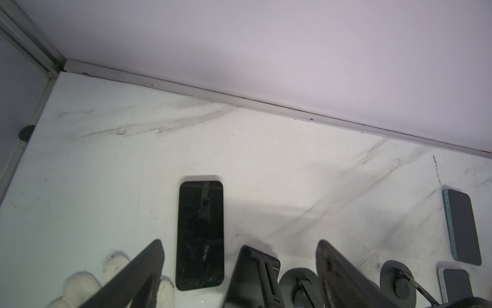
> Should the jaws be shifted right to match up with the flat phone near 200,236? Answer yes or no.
No.
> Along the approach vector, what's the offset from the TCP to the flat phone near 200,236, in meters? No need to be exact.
0.13 m.
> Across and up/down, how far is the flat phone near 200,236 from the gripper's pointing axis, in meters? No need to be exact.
0.07 m to the left and 0.15 m down.
